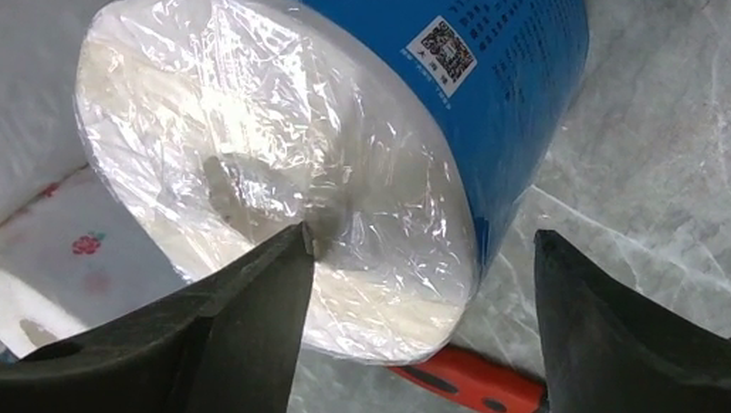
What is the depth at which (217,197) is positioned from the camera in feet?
0.511

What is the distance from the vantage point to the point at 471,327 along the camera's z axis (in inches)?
12.74

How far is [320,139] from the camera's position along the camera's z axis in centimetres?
12.4

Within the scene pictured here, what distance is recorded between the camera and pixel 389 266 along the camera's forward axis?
0.140 meters

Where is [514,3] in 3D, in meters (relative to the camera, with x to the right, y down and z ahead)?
(0.036, -0.050, 0.144)

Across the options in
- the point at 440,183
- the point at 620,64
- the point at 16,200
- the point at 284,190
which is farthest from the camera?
the point at 16,200

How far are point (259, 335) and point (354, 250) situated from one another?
0.038 metres

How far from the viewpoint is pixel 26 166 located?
26.1 cm

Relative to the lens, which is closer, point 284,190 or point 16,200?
point 284,190

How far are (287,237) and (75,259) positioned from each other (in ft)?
0.501

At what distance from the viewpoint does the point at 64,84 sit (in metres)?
0.264

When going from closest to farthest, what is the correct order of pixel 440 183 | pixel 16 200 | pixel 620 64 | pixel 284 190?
pixel 440 183 < pixel 284 190 < pixel 620 64 < pixel 16 200

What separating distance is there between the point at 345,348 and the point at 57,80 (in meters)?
0.172

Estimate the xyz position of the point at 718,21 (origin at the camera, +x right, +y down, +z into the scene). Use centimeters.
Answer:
(10.2, -5.3, 16.4)

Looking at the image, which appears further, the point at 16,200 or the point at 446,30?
the point at 16,200

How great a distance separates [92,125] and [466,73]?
0.096 meters

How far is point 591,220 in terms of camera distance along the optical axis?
0.236 meters

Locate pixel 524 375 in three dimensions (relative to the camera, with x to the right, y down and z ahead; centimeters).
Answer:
(8.5, 8.9, 32.6)

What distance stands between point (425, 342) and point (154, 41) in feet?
0.304

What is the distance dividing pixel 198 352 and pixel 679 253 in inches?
7.77

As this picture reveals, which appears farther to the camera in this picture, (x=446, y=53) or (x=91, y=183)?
(x=91, y=183)

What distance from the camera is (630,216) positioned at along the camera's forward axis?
225mm

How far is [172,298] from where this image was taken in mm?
104
